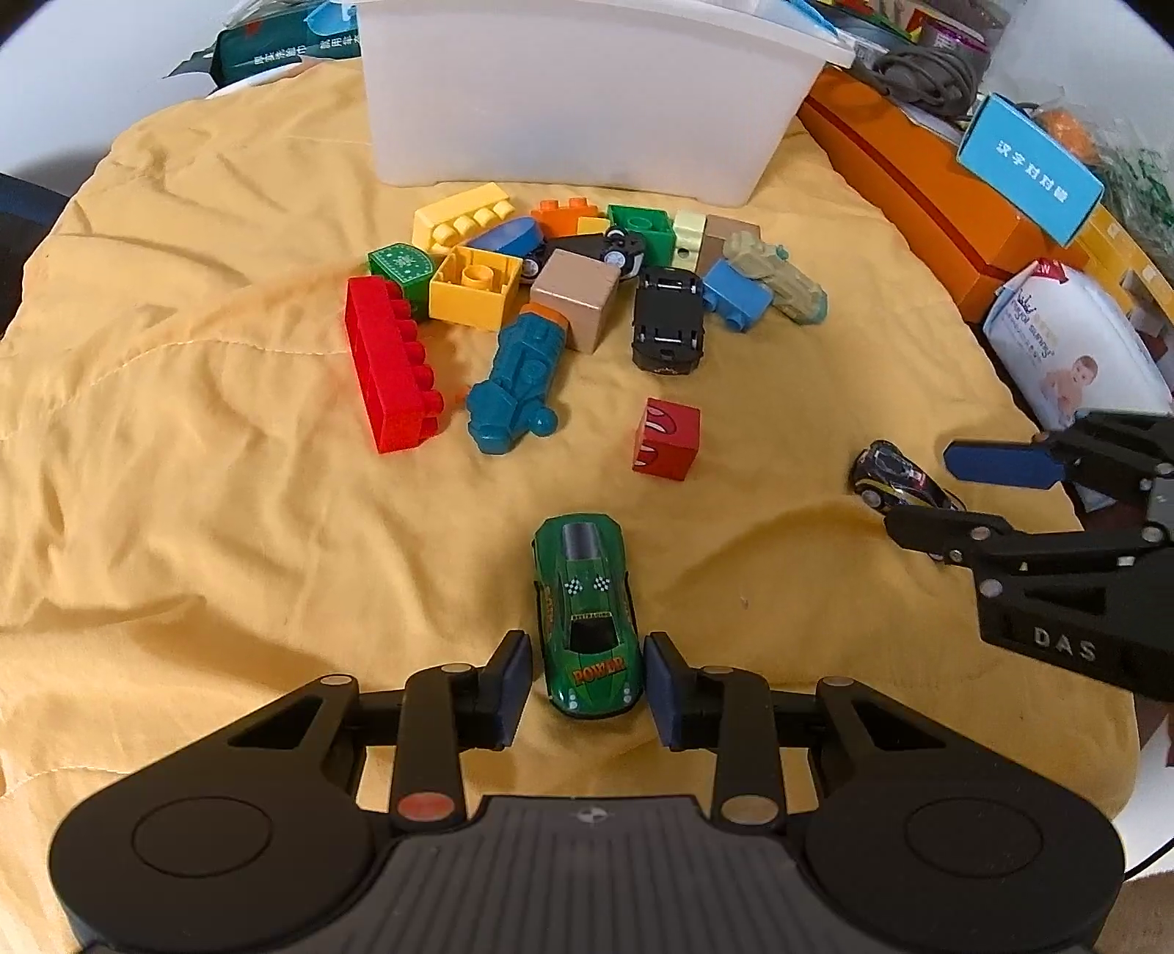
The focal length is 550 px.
Cutting away the image from the bottom up, is the green car gone before the brown cube @ (577, 286)?
Answer: Yes
Sweeping upward from the bottom border of the picture, would the brown cube @ (577, 286) be reached before the green car?
Answer: No
